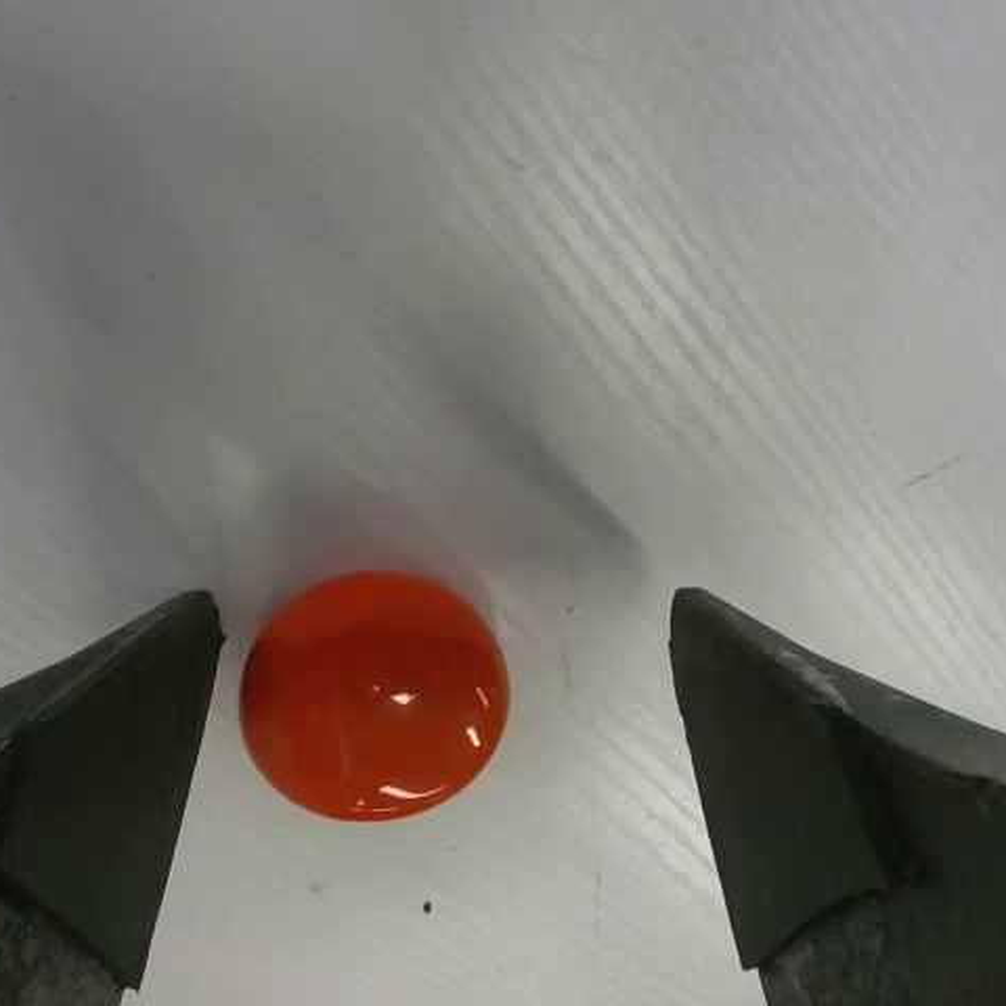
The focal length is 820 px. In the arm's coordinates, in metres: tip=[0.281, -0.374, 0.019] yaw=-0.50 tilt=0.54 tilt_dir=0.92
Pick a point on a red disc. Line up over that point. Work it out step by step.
Red disc: pixel (374, 694)
Spot straight below the gripper: (439, 606)
Gap right in the picture: about -0.012 m
Gap up in the picture: about -0.009 m
Picture right, in the arm's axes = (cos(yaw), sin(yaw)) = (cos(-0.50), sin(-0.50)) = (0.878, -0.479)
Picture up, in the arm's axes = (-sin(yaw), cos(yaw)) = (0.479, 0.878)
Move = gap right * picture right + gap up * picture up = -0.012 * (0.878, -0.479) + (-0.009) * (0.479, 0.878) = (-0.015, -0.002) m
New position = tip + move = (0.281, -0.374) + (-0.015, -0.002) = (0.266, -0.376) m
Distance to move = sqrt((-0.015)^2 + (-0.002)^2) = 0.015 m
Already lined up (within 0.02 m)? 0.015 < 0.02, so yes
